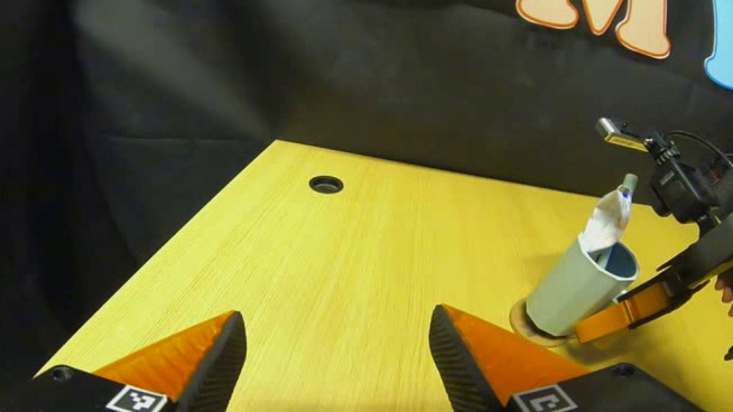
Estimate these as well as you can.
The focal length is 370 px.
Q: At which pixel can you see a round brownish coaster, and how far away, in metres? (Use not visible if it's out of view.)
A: (527, 328), 0.325 m
